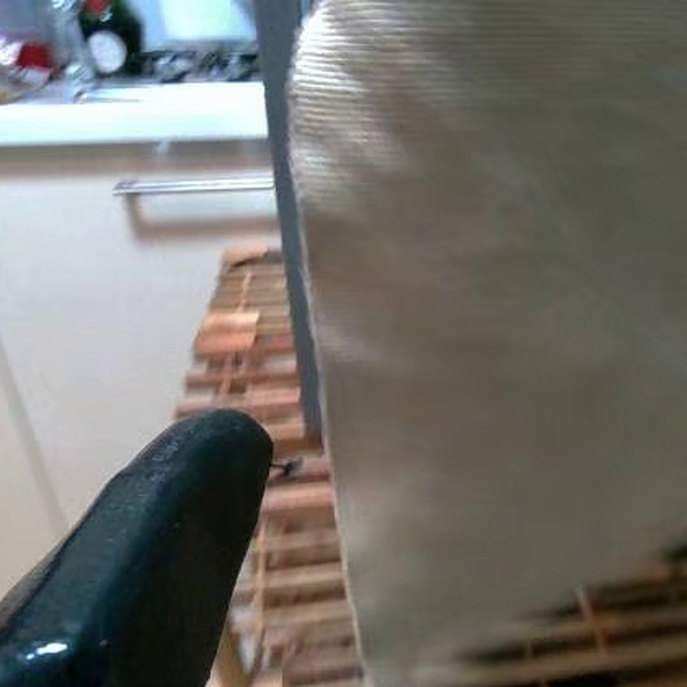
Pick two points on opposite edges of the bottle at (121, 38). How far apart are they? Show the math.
Physical span ≈ 8.3 cm
Endpoints: (85, 38), (142, 38)
Span in pixels = 142 - 85 = 57 px
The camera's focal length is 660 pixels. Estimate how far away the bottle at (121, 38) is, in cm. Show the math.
Depth = focal length × physical span / span in pixels = 660 × 8.3 / 57 = 96.1 cm
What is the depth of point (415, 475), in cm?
22.3
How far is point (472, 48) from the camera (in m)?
0.157
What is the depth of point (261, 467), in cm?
10.2
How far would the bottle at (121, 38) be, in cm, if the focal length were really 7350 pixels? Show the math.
Depth = focal length × physical span / span in pixels = 7350 × 8.3 / 57 = 1070.3 cm
